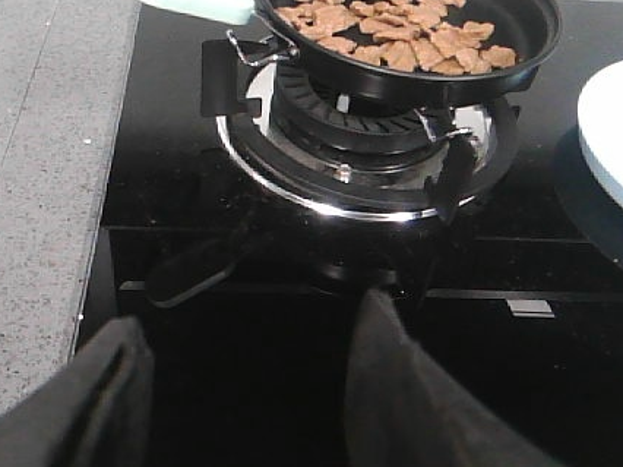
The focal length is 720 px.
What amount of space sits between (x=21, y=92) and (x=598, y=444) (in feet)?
1.222

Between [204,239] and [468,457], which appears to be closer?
[468,457]

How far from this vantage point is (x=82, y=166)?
0.402m

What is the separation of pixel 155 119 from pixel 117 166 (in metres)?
0.047

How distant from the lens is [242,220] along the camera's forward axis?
384 mm

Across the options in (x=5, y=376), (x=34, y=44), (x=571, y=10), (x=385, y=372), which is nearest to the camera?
(x=385, y=372)

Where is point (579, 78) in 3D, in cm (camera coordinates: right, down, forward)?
(18.6, -10.8, 51.4)

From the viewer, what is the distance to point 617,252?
399mm

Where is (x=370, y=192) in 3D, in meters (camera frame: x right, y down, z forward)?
(0.032, -0.022, 0.387)

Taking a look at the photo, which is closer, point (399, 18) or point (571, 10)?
point (399, 18)

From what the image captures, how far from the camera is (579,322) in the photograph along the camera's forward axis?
36.2cm

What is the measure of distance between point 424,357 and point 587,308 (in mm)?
291

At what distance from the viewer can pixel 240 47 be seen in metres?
0.383

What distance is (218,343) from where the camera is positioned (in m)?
0.329

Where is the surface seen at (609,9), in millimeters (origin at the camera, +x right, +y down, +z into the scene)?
(239, -181, 595)

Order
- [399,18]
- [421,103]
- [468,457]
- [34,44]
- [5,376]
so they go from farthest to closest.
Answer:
[34,44]
[399,18]
[421,103]
[5,376]
[468,457]

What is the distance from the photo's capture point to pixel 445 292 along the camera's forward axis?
366mm

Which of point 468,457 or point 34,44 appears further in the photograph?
point 34,44

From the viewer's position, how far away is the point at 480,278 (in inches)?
14.73

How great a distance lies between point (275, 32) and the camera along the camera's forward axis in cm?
36.8

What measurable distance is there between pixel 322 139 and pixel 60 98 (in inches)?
6.81

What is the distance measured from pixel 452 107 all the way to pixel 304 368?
0.147 meters

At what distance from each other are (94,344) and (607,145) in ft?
1.295
